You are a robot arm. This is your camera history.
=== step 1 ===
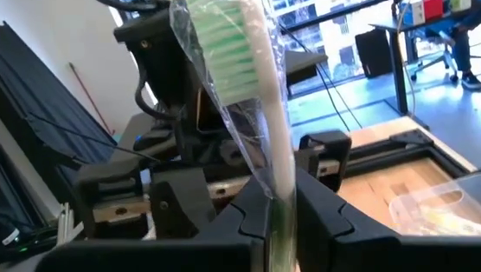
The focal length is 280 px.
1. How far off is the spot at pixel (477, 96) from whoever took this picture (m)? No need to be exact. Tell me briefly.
Close to 2.2 metres.
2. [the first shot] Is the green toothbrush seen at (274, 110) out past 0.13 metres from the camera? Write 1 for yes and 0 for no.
0
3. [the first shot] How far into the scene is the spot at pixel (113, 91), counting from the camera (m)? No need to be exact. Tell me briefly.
Around 3.5 metres.
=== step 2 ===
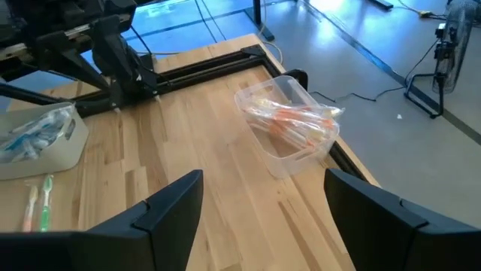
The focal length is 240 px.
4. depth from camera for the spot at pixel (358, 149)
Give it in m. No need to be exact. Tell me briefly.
Estimated at 1.5 metres.
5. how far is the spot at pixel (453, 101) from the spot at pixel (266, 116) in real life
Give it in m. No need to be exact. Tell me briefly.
Roughly 1.9 metres.
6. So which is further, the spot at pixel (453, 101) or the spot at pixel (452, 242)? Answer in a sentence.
The spot at pixel (453, 101) is further.
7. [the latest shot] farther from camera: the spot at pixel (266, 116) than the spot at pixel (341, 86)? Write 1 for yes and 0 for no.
0
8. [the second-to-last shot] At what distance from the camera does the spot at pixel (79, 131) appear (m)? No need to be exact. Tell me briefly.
2.9 metres, roughly.
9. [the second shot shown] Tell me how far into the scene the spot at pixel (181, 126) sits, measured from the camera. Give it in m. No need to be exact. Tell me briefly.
Roughly 0.6 metres from the viewpoint.
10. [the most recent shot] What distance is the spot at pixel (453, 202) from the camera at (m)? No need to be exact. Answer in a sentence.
I'd say 1.3 metres.
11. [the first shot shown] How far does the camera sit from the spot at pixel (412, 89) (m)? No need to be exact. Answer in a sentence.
I'd say 2.6 metres.
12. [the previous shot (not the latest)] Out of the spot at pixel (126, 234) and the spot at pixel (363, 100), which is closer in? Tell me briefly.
Looks like the spot at pixel (126, 234).
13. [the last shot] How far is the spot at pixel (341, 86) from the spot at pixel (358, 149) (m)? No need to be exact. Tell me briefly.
0.6 metres
